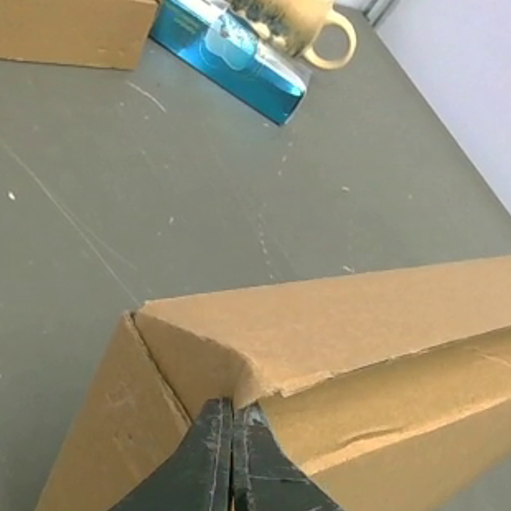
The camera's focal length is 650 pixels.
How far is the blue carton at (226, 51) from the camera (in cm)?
56.0
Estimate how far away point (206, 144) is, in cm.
53.7
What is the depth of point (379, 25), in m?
0.92
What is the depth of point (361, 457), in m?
0.18
